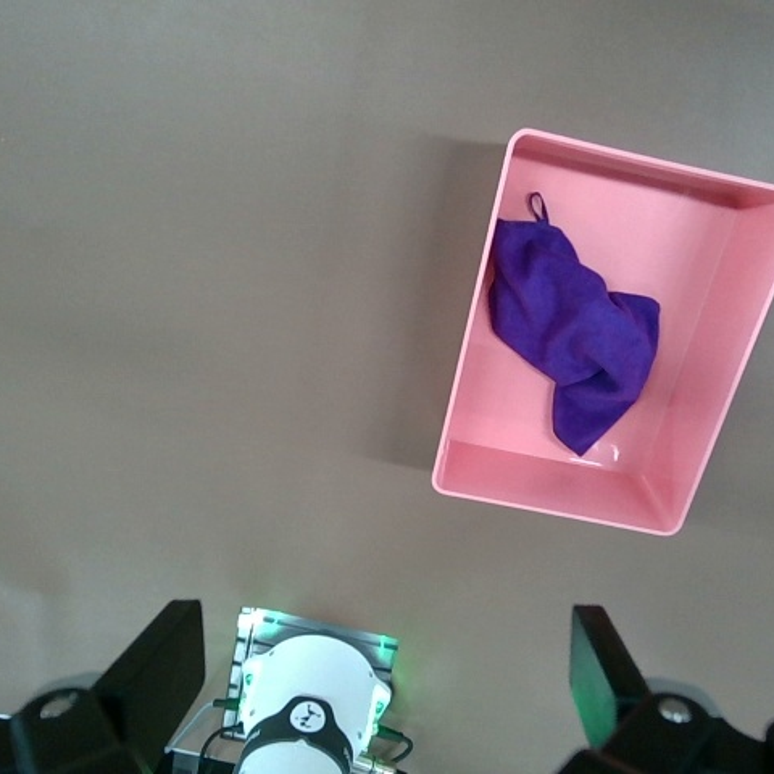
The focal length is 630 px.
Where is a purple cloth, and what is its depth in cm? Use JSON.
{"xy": [589, 337], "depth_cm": 58.2}
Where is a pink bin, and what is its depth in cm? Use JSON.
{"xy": [700, 241], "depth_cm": 59.1}
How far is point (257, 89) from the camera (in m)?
0.56
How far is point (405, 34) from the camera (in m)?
0.54
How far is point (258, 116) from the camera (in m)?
0.56
